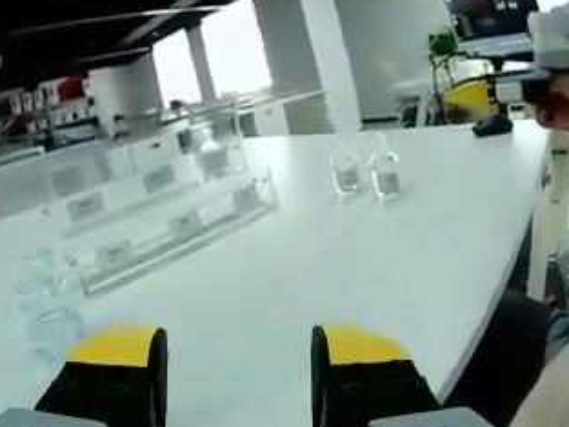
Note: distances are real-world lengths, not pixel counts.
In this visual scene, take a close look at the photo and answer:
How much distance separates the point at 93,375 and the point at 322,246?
38.4 cm

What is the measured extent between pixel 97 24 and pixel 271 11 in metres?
2.60

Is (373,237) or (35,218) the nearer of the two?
(373,237)

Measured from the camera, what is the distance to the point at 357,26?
16.547ft

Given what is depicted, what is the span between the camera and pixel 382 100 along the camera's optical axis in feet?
17.30

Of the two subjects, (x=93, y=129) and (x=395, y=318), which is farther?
(x=93, y=129)

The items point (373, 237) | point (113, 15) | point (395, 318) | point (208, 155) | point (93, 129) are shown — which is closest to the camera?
point (395, 318)

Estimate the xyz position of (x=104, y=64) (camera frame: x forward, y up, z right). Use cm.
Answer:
(503.0, 220.8, -273.2)

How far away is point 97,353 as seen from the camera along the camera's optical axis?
0.320 feet

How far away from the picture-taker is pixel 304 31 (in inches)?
169.52

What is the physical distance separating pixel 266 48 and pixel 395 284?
16.329ft

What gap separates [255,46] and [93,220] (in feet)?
16.82

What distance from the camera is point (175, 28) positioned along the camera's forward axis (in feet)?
16.97

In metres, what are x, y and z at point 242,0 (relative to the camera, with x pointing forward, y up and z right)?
(4.852, 3.026, -0.552)

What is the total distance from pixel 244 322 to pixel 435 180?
388 mm

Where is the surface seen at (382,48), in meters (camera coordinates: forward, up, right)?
(4.939, 2.270, 1.449)

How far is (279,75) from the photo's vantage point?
4819 mm

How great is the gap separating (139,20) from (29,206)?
193.65 inches

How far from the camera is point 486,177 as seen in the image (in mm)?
524

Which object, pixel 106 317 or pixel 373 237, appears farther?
pixel 373 237

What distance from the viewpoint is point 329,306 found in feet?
1.12

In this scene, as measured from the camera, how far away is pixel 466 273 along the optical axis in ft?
1.08

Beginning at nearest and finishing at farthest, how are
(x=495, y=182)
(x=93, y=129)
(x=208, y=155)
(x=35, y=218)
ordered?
(x=495, y=182)
(x=208, y=155)
(x=35, y=218)
(x=93, y=129)
